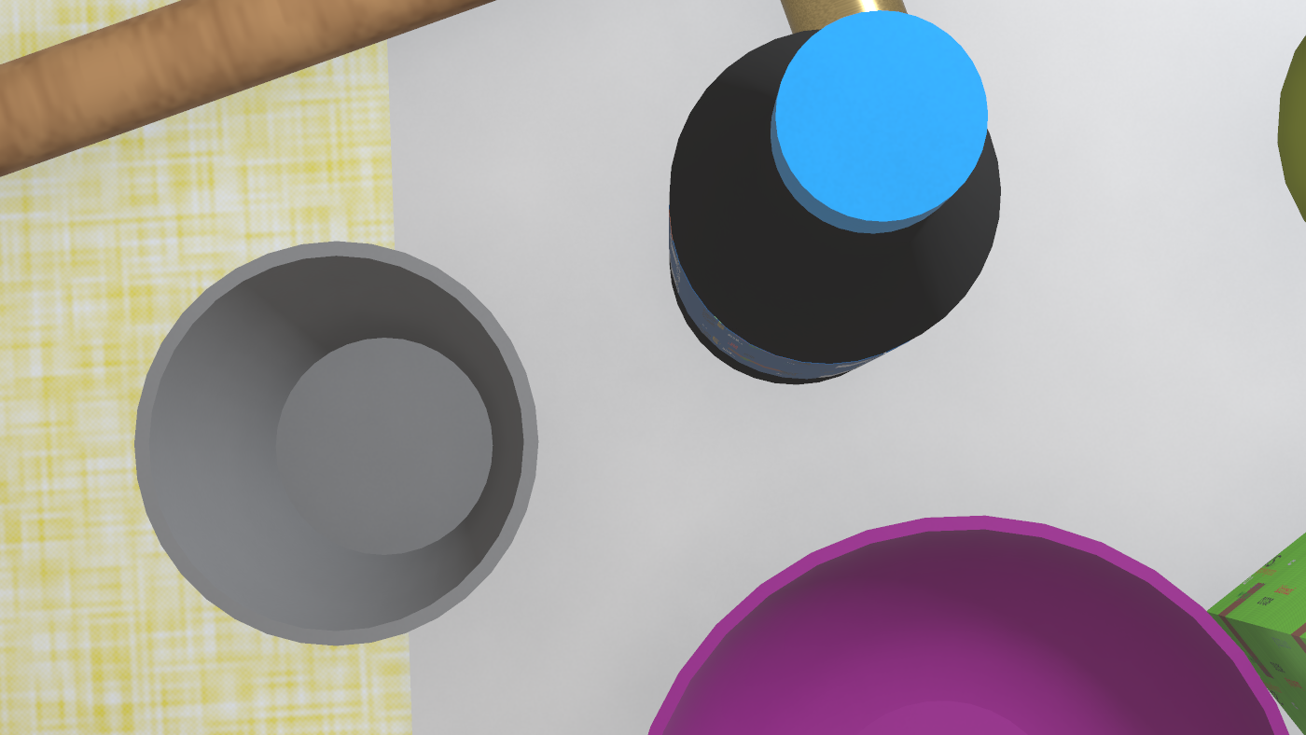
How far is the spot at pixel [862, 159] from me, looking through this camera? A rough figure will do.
Somewhere near 13 inches.
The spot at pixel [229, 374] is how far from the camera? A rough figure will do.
Roughly 20 inches from the viewpoint.
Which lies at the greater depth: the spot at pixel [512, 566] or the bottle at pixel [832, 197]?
That would be the spot at pixel [512, 566].
